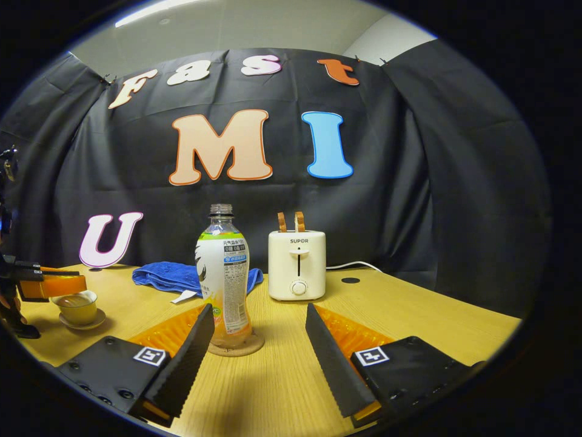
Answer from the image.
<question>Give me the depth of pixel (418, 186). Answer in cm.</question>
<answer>I'd say 74.7 cm.</answer>
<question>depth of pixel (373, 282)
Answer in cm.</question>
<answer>52.2 cm from the camera.</answer>
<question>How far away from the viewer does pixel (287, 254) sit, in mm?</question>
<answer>Estimated at 434 mm.</answer>
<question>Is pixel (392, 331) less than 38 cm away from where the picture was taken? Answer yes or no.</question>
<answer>Yes.</answer>
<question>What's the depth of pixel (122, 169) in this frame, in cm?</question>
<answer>Roughly 63.9 cm.</answer>
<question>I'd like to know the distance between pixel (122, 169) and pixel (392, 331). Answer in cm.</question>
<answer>About 115.1 cm, straight-line.</answer>
